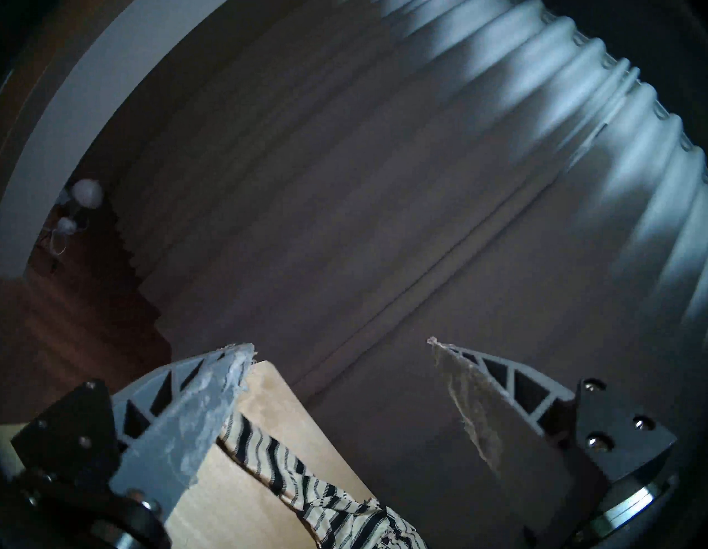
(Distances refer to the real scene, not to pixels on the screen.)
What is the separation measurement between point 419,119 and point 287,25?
3.674ft

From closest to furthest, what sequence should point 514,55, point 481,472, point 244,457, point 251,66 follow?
point 244,457 → point 481,472 → point 514,55 → point 251,66

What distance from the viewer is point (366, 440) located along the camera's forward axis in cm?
102.1

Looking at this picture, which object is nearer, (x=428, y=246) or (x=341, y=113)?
(x=428, y=246)

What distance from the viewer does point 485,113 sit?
1.08 meters

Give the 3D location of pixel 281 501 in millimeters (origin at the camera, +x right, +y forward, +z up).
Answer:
(-89, 292, -278)

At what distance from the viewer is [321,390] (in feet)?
3.51

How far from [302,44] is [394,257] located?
1330mm

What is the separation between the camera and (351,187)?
1149 mm

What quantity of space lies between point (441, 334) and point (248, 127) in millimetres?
1353

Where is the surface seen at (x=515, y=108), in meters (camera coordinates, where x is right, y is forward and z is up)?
(0.711, 1.063, 0.727)

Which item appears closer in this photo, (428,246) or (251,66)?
(428,246)

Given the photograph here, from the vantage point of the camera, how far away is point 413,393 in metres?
1.01

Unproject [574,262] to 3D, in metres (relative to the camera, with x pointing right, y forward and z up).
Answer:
(0.855, 0.956, 0.046)

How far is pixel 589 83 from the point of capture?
1.00 metres

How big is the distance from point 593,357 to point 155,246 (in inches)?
81.38

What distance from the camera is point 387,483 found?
0.99 meters

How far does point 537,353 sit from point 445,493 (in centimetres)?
65.0

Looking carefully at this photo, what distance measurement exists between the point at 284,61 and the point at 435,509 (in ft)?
7.45

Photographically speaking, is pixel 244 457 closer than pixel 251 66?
Yes

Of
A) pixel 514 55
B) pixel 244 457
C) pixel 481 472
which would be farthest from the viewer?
pixel 514 55

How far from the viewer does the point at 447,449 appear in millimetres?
962

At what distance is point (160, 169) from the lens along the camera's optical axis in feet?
4.58
